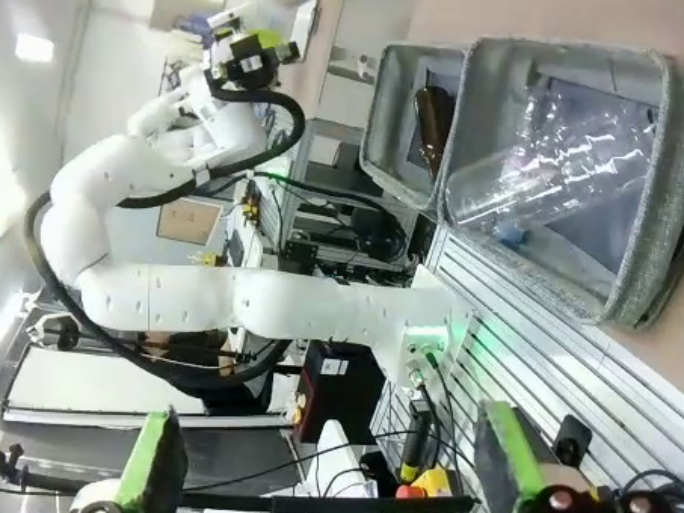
Q1. Would you say the point at (486, 204) or the point at (381, 17) is farther from the camera?
[a] the point at (486, 204)
[b] the point at (381, 17)
A1. [b]

Q2. Say how much deeper the point at (332, 163) sits than the point at (417, 74).
[a] 310 cm
[b] 462 cm
[c] 208 cm
A2. [c]

Q3. Tell me how far it is between the point at (452, 272) and the point at (417, 74).
[a] 326 cm
[b] 158 cm
[c] 76 cm
[d] 37 cm
A3. [d]

